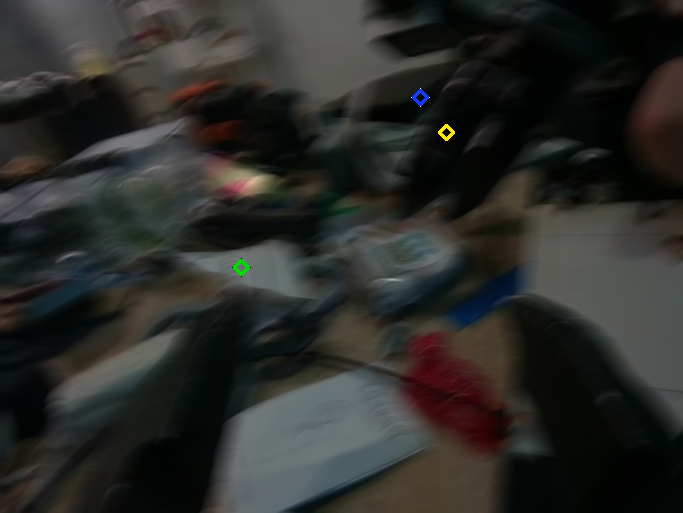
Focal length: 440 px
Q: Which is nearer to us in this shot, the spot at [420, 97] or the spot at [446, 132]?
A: the spot at [446, 132]
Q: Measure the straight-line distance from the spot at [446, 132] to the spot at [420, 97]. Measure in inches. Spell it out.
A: ten inches
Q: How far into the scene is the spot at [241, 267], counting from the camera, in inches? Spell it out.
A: twelve inches
